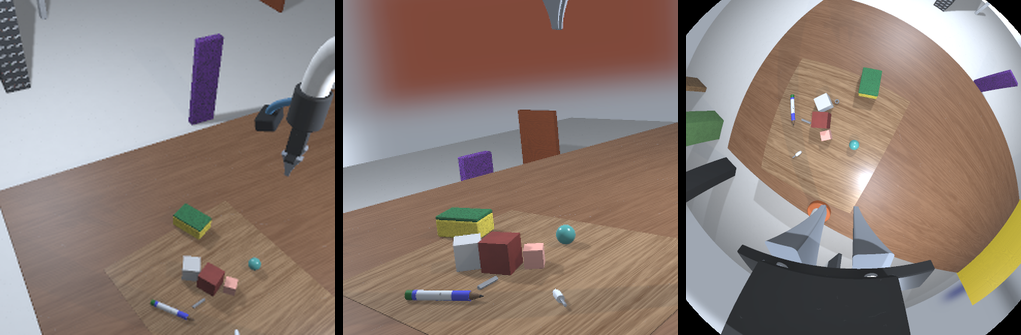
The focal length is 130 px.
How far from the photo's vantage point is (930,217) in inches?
18.81

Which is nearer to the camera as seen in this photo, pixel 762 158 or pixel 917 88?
pixel 917 88

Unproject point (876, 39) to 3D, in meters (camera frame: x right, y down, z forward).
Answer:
(0.079, -0.437, 0.300)

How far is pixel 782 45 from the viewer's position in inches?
11.98

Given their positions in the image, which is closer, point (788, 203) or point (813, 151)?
point (813, 151)

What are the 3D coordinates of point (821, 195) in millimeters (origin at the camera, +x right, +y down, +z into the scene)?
(-113, 100, 460)

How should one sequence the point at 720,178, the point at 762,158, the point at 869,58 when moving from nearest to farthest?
1. the point at 869,58
2. the point at 762,158
3. the point at 720,178

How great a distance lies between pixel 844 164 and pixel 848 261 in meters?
1.598

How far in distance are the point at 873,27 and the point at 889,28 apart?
60 mm

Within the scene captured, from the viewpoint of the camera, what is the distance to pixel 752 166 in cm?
44.4

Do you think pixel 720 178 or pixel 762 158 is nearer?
pixel 762 158

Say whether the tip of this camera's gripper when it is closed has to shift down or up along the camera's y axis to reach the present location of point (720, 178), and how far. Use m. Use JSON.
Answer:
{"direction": "down", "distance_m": 0.078}

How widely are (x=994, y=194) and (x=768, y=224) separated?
84.94 inches

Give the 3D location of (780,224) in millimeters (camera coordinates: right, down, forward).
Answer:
(-867, 676, 1306)

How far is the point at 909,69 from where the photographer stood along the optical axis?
1.077 ft

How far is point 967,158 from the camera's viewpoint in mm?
399

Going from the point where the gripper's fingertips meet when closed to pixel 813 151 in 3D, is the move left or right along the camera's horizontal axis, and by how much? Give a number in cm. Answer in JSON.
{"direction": "left", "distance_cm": 12.1}

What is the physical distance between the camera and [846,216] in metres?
0.483

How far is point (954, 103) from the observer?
1.137 ft

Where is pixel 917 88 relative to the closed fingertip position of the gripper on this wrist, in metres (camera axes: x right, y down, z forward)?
(0.221, -0.290, 0.250)

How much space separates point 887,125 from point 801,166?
1.027 ft

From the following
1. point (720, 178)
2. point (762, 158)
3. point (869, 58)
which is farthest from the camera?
point (720, 178)

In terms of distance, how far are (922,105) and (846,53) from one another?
0.306 metres

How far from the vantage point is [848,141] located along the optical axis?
40.5 centimetres

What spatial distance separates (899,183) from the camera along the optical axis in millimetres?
438

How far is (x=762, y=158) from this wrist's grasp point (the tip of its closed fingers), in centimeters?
48.3

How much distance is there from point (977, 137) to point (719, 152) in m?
2.380
